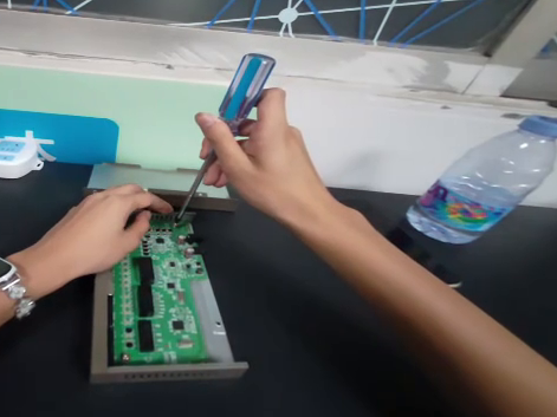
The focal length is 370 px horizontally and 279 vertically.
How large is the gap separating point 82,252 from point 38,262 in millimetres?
35

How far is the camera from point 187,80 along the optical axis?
43.1 centimetres

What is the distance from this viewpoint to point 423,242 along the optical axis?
23.15 inches

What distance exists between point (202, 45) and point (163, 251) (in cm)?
33.5

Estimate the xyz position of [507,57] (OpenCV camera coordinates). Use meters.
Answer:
(0.281, -0.262, 0.560)

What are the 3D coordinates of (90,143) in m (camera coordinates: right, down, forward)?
(-0.240, -0.106, 0.447)

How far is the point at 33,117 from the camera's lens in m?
0.39

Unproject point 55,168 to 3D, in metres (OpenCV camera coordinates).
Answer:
(-0.281, -0.058, 0.431)

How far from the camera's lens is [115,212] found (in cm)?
30.2

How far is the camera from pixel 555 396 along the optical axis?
0.30 metres

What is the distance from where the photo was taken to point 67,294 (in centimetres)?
29.8

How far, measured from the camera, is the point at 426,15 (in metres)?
0.49

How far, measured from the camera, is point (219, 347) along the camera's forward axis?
0.33 metres

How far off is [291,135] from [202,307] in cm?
20.0

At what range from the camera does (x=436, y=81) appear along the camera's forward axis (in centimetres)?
57.3
